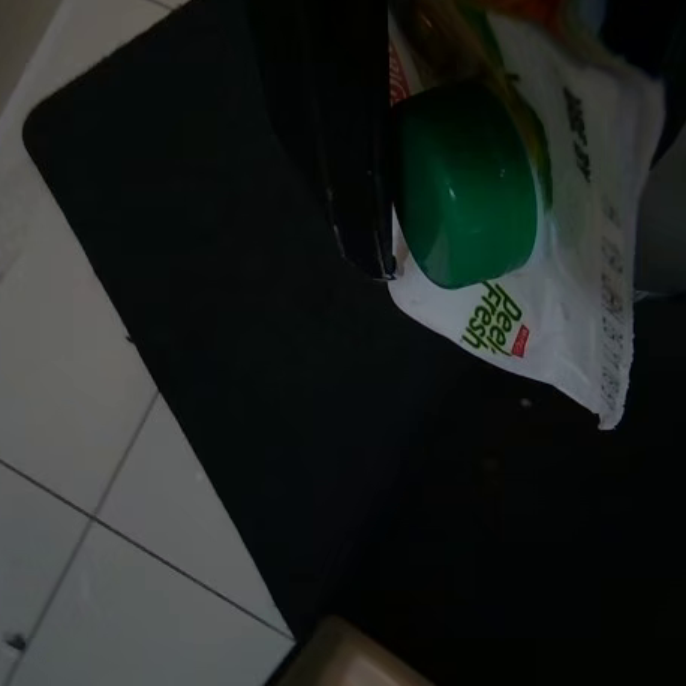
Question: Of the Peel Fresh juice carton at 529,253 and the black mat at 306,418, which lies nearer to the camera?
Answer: That's the Peel Fresh juice carton.

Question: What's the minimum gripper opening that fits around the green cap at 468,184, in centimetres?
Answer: Roughly 2.0 cm.

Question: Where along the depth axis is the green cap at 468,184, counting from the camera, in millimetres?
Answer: 72 mm from the camera.

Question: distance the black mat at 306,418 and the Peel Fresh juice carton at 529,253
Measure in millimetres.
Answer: approx 618 mm

